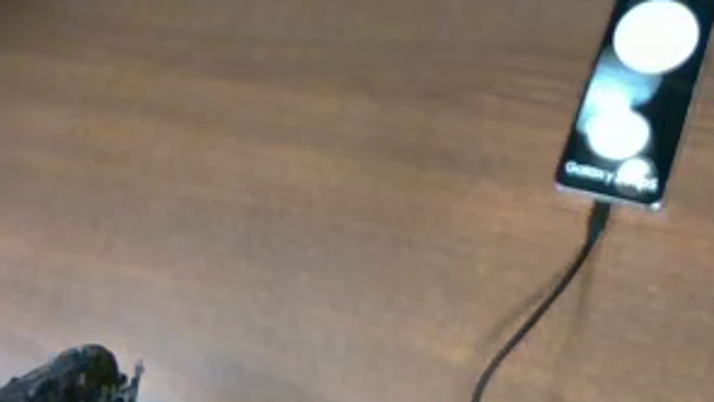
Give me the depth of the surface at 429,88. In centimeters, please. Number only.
56.9
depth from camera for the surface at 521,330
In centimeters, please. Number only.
46.7
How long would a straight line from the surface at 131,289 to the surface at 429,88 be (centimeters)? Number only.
26.3
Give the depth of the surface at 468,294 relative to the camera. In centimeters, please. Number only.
49.3
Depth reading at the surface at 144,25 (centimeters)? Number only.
75.1
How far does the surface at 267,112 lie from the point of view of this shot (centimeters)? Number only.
63.4
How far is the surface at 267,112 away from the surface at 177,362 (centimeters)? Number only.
19.2
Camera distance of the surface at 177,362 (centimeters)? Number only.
57.9
